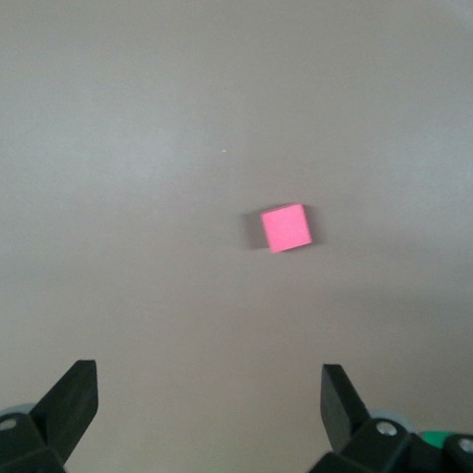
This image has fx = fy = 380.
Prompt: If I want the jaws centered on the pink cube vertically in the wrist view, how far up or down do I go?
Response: 47 mm up

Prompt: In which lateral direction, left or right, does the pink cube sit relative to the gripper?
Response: right

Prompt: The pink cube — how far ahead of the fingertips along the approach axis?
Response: 401 mm

